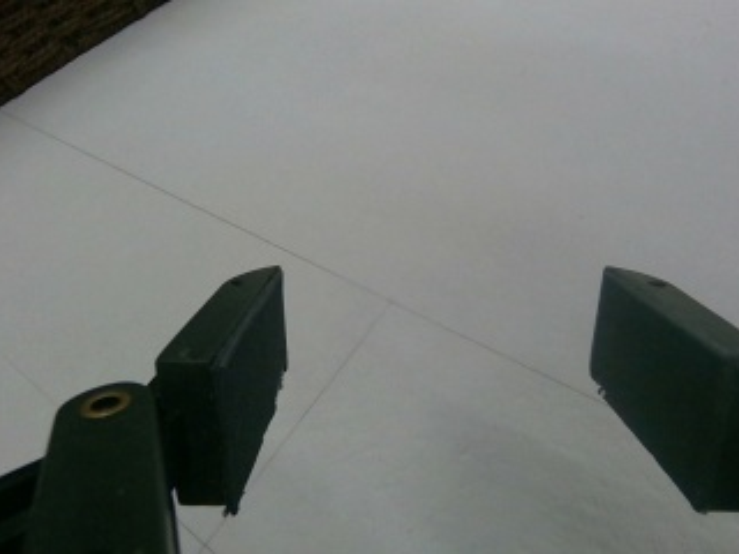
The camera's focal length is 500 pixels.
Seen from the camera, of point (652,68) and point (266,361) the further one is point (652,68).
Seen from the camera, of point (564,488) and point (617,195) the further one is point (617,195).
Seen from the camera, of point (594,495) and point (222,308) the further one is point (594,495).
